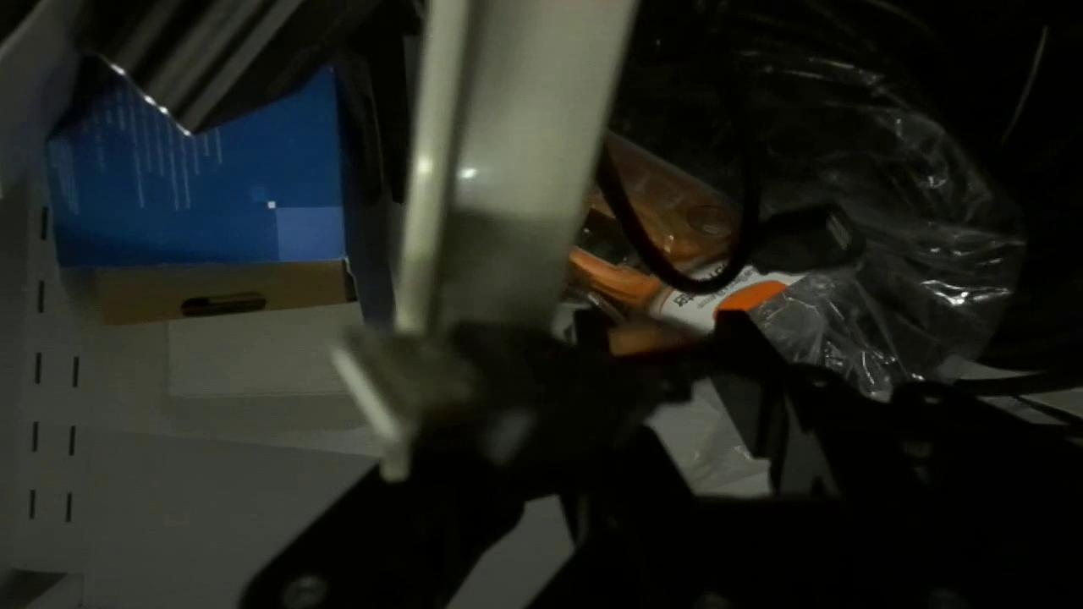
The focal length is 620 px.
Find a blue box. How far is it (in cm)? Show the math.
Pixel: (202, 168)
Edge pixels: (52, 205), (342, 183)
Span in pixels = √((342 - 52)² + (205 - 183)²) = 291 px
Physical span ≈ 10.8 cm
Distance = focal length × physical span / span in pixels = 620 × 10.8 / 291 = 23.0 cm
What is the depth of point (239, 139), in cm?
23.1
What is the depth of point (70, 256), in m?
0.240
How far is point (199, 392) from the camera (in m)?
0.324
